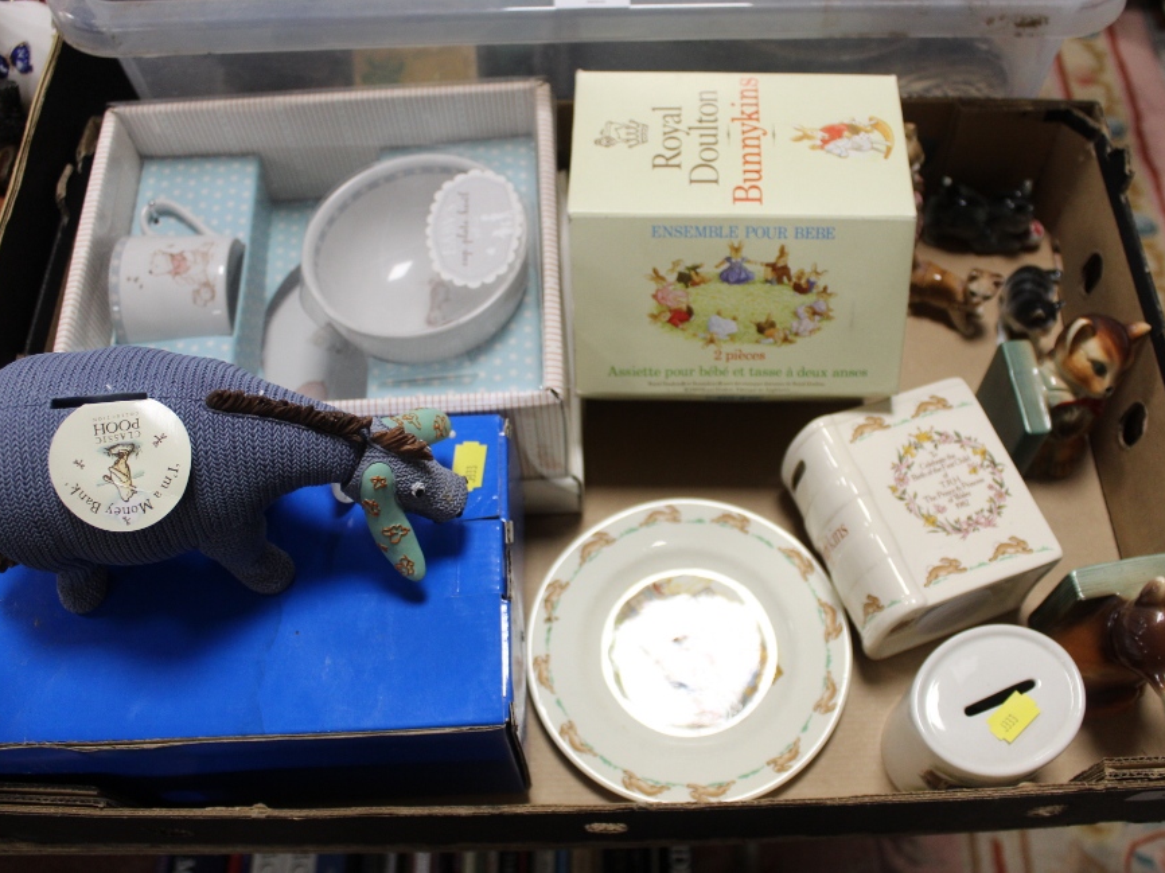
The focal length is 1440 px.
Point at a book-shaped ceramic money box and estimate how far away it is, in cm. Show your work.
Pixel: (918, 515)
Endpoints: (840, 413), (993, 615)
Size in the image = √((993 − 840)² + (615 − 413)²) = 253 px
Real size ≈ 13.2 cm
Depth = focal length × real size ÷ size in the image = 1440 × 13.2 ÷ 253 = 75.1 cm
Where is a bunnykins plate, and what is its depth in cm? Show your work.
Pixel: (688, 653)
Endpoints: (529, 626), (846, 677)
Size in the image = √((846 − 529)² + (677 − 626)²) = 321 px
Real size ≈ 17.3 cm
Depth = focal length × real size ÷ size in the image = 1440 × 17.3 ÷ 321 = 77.6 cm
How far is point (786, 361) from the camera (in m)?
0.765
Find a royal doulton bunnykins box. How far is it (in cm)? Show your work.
Pixel: (739, 236)
Endpoints: (572, 222), (911, 249)
Size in the image = √((911 − 572)² + (249 − 222)²) = 340 px
Real size ≈ 17.6 cm
Depth = focal length × real size ÷ size in the image = 1440 × 17.6 ÷ 340 = 74.5 cm
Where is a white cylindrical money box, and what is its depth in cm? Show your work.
Pixel: (984, 710)
Endpoints: (887, 762), (1075, 665)
Size in the image = √((1075 − 887)² + (762 − 665)²) = 212 px
Real size ≈ 10.2 cm
Depth = focal length × real size ÷ size in the image = 1440 × 10.2 ÷ 212 = 69.3 cm
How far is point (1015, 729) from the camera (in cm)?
68.3
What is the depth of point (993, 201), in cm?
88.3
